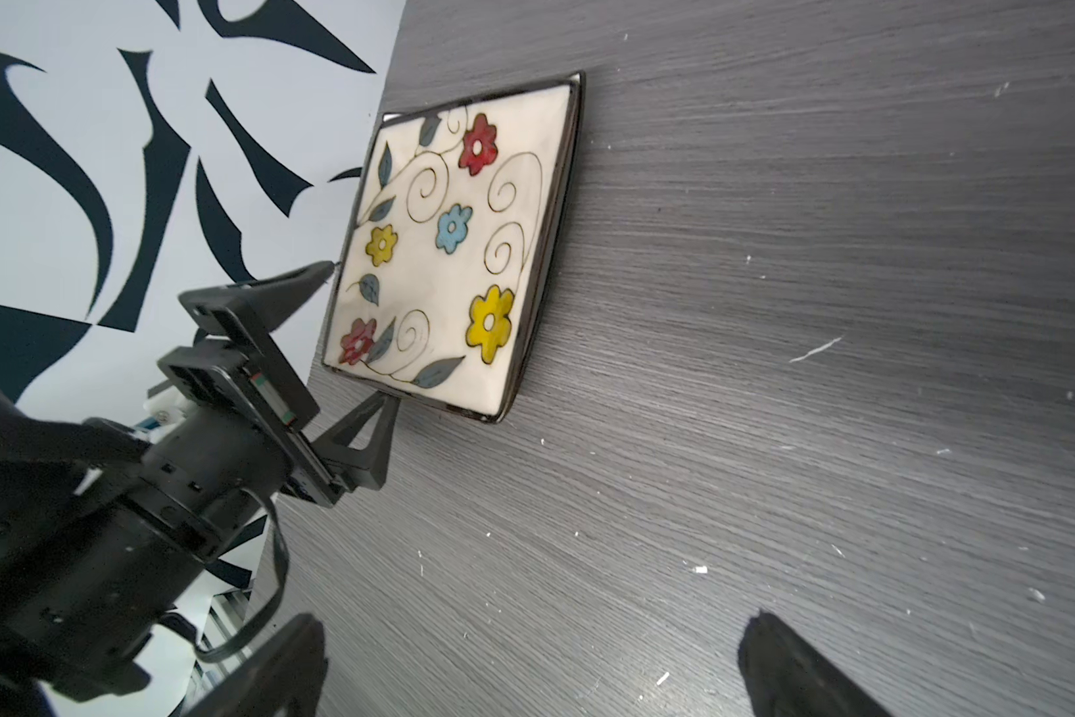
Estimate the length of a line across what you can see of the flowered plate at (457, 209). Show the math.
Actual size ≈ 21.0 cm
Edge pixels: (411, 395), (486, 95)
Size in the image = √((486 - 411)² + (395 - 95)²) = 309 px
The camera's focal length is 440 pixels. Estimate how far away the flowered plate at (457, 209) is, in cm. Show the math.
Distance from the camera = focal length · actual size / size in the image = 440 · 21.0 / 309 = 29.9 cm
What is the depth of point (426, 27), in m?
0.426
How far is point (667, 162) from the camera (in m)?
0.270
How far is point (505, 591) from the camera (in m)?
0.290
